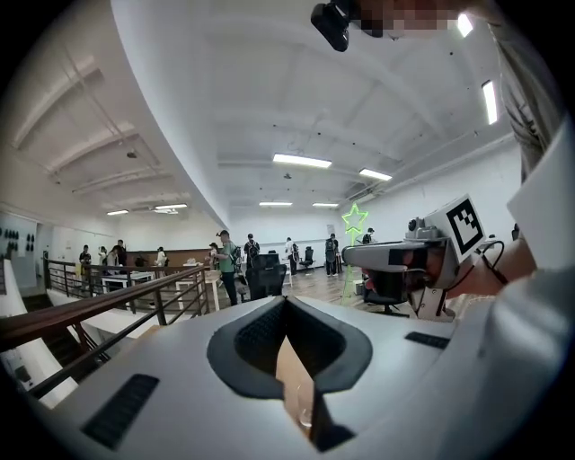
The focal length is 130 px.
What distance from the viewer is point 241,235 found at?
5.238m

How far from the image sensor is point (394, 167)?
11.880 ft

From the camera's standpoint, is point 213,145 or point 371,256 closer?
point 371,256

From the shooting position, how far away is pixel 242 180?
12.748ft

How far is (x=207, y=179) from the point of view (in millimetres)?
2190

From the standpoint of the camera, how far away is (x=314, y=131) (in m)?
2.483

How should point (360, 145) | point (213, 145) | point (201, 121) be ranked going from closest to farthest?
1. point (201, 121)
2. point (213, 145)
3. point (360, 145)

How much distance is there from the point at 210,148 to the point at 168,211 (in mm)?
3089

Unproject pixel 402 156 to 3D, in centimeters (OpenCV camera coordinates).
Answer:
(354.9, -226.7, 310.0)

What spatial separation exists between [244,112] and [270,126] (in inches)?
22.43

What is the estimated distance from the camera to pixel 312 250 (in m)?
5.649

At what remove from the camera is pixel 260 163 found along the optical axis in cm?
315.8

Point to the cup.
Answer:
(306,415)

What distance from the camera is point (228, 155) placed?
113.52 inches

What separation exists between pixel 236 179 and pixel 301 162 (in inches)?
91.18

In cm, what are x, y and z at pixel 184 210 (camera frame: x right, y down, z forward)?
(-410.9, -80.1, 470.3)

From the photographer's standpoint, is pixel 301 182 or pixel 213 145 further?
pixel 301 182

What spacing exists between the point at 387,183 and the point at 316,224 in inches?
129.21
